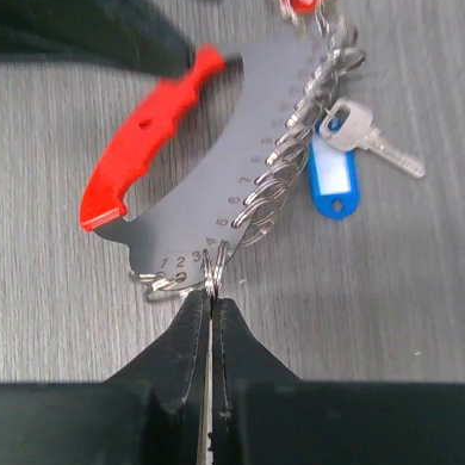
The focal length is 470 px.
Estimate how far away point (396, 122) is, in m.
0.22
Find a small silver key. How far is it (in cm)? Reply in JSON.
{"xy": [348, 130], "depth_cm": 22.0}
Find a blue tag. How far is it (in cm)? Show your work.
Pixel: (334, 190)
Opposite edges: (328, 144), (338, 218)
Apparent size = √((338 - 328)² + (218 - 144)²) = 75 px
Real size ≈ 3.6 cm
Distance = focal length × real size / apparent size = 470 × 3.6 / 75 = 22.6 cm
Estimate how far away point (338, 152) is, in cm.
22.0
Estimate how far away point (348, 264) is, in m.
0.22
